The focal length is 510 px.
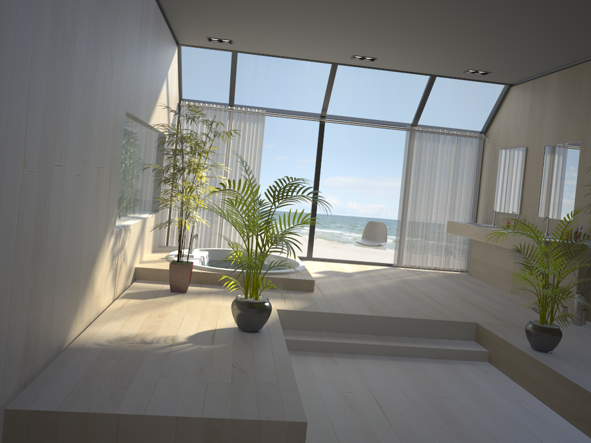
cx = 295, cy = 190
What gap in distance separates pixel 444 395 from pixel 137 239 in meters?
3.15

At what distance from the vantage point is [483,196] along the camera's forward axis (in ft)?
24.9

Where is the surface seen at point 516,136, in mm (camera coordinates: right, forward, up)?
(2957, 6825, 720)

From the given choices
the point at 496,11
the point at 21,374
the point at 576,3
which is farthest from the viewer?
the point at 496,11

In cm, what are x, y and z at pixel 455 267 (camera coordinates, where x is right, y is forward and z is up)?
(239, 765, -116)

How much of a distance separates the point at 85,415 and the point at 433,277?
5.53 m

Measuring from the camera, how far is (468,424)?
3.13 meters

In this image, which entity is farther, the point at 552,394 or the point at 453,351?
the point at 453,351

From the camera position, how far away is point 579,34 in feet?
15.8

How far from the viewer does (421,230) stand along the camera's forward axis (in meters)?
7.57

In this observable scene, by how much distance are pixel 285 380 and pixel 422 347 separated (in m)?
1.85

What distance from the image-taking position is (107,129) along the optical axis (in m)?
3.59

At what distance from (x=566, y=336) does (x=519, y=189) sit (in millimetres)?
2564

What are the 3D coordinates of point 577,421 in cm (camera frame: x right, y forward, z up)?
(178, 323, -146)

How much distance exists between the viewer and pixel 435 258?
7586 millimetres

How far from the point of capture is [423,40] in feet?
17.8

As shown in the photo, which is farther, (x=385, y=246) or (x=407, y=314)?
(x=385, y=246)

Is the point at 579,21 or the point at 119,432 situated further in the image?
the point at 579,21

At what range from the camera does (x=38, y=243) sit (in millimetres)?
2531

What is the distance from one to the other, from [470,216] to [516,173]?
3.75 feet

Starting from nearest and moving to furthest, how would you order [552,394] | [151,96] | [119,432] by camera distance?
[119,432] < [552,394] < [151,96]

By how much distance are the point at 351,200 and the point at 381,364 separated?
1383 cm

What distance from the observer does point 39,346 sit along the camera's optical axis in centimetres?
267
